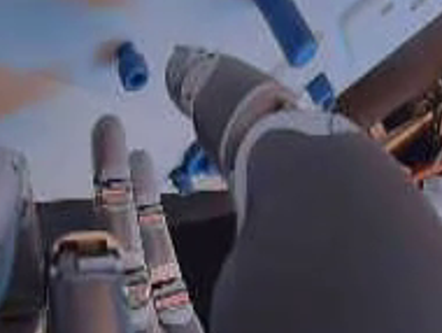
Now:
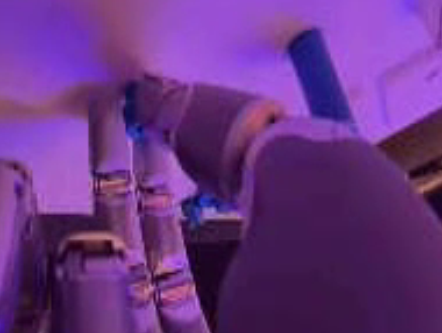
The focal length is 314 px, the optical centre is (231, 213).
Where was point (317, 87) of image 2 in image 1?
[285, 29]
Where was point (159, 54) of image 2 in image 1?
[143, 19]
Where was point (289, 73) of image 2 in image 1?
[257, 18]
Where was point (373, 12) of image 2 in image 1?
out of view
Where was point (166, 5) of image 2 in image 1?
out of view
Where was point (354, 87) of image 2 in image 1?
[319, 28]
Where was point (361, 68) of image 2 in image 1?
[321, 11]
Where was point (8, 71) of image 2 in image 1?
[15, 48]
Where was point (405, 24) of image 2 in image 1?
out of view
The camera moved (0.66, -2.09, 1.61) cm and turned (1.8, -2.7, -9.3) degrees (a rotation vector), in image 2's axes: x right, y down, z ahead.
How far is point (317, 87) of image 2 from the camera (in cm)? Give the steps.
Match in image 1: (285, 29)
Lens distortion: too large to triangulate
Depth by eye ~ 11.9 cm
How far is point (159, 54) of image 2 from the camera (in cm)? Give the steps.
Match in image 1: (143, 19)
Lens distortion: too large to triangulate
Depth by eye ~ 11.3 cm
